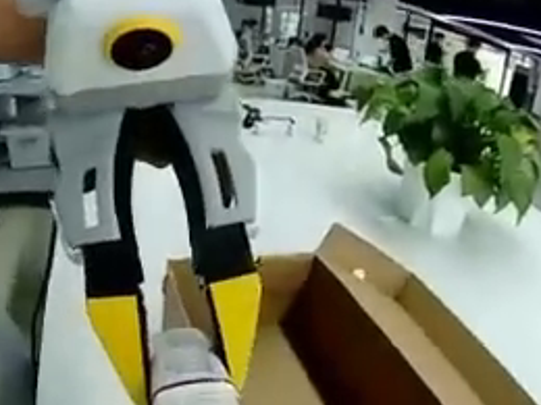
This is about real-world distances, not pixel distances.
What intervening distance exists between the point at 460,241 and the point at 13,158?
2441mm

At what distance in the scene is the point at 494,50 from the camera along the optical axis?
18.333 ft

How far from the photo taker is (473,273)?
66.2 cm

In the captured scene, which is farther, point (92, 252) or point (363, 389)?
point (363, 389)

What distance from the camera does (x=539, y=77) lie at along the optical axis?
203.68 inches

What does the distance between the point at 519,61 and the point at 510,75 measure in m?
0.26

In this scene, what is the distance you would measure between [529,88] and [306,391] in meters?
6.39

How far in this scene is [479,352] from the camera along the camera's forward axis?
0.41 metres

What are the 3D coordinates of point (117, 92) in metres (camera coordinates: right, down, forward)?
(-0.060, -0.045, 0.165)

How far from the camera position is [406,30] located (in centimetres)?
606.9

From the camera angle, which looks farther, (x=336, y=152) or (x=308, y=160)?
(x=336, y=152)

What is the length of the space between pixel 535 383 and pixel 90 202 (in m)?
0.52

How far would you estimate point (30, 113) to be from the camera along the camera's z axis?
2.57 m

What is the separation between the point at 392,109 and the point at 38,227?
6.563 ft

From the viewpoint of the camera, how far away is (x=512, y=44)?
18.125 feet

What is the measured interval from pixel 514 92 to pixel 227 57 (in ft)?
21.65

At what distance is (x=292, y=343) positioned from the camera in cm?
43.4

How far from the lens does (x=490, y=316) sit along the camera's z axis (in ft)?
1.79

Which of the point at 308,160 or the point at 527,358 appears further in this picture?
the point at 308,160

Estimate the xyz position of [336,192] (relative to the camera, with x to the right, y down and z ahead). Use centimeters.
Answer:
(13.5, -2.2, 89.7)

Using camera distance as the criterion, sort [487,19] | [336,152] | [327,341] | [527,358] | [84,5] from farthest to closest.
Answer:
[487,19] → [336,152] → [527,358] → [327,341] → [84,5]

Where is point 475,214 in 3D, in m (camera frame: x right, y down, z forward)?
(0.475, 0.020, 0.935)

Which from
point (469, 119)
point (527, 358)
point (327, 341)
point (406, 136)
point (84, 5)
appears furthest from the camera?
point (406, 136)
